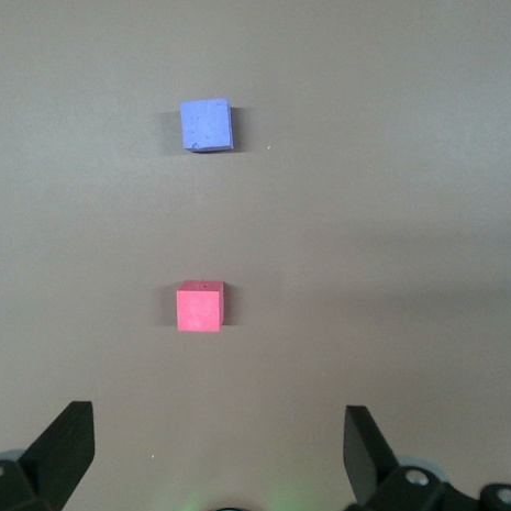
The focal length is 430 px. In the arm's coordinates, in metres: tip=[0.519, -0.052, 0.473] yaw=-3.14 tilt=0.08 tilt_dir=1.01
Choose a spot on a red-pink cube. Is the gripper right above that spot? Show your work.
Red-pink cube: at (201, 307)
Going straight down, the gripper lands at: (253, 260)
Gap right in the picture ≈ -0.071 m
Gap up in the picture ≈ -0.057 m
Picture right, in the arm's axes = (cos(yaw), sin(yaw)) = (cos(-3.14), sin(-3.14)) = (-1.000, -0.002)
Picture up, in the arm's axes = (-sin(yaw), cos(yaw)) = (0.002, -1.000)
Move = gap right × picture right + gap up × picture up = -0.071 × (-1.000, -0.002) + (-0.057) × (0.002, -1.000) = (0.071, 0.057) m
Target = tip + move = (0.519, -0.052) + (0.071, 0.057) = (0.590, 0.005) m
Distance to move = √(0.071² + 0.057²) = 0.091 m
Lined up (within 0.02 m)? 0.091 ≥ 0.02, so no
